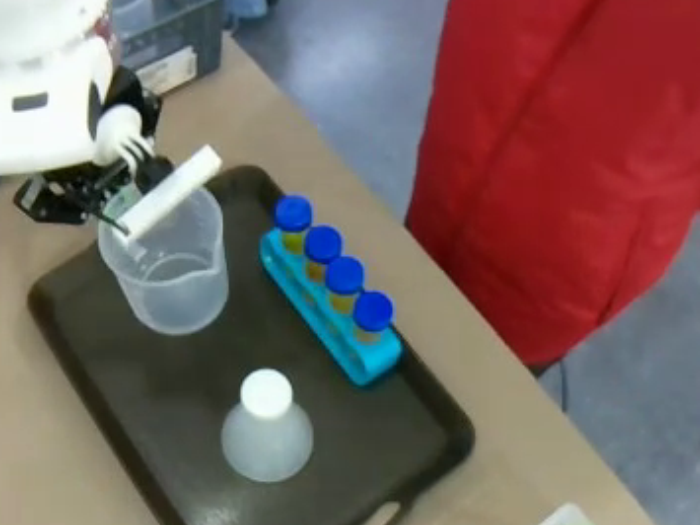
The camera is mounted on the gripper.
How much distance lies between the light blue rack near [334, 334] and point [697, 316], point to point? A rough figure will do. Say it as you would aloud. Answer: one hundred fifty-two centimetres
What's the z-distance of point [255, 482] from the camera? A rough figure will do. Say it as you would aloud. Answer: sixty-two centimetres
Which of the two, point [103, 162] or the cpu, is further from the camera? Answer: not found
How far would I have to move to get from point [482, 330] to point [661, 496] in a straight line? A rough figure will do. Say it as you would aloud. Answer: one hundred sixteen centimetres
